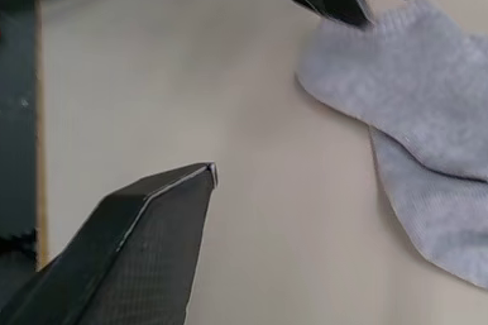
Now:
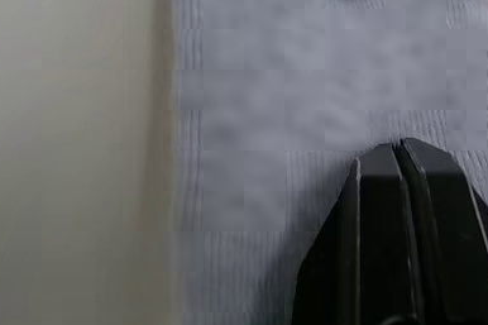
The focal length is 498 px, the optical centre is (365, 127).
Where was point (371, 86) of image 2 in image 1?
[478, 151]
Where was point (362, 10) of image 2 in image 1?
[466, 118]
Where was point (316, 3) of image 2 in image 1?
[444, 120]
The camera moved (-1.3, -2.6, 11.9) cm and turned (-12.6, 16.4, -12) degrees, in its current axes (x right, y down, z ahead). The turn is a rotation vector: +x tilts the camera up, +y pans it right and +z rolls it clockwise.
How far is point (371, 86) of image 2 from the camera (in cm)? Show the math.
In image 1: (478, 151)
Lens distortion: small
With the camera's turn undone = (478, 151) rotated by (12.6, -16.4, 12) degrees = (339, 49)
Parallax in y = 49 - 86 = -37 px
Pixels from centre = 49 - 127 = -78 px
Depth = (focal length * move down - pixels from centre * move ahead) / parallax = (498 * (-2.6) - (-78) * 11.9) / (-37) = (-1294.8 - (-928.2)) / (-37) = -366.6 / (-37) = 9.9 cm
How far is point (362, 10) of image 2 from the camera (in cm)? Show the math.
In image 1: (466, 118)
Lens distortion: small
With the camera's turn undone = (466, 118) rotated by (12.6, -16.4, 12) degrees = (335, 14)
Parallax in x = 335 - 362 = -27 px
Pixels from centre = 335 - 365 = -30 px
Depth = (focal length * move right - pixels from centre * move ahead) / parallax = (498 * (-1.3) - (-30) * 11.9) / (-27) = (-647.4 - (-357)) / (-27) = -290.4 / (-27) = 10.8 cm
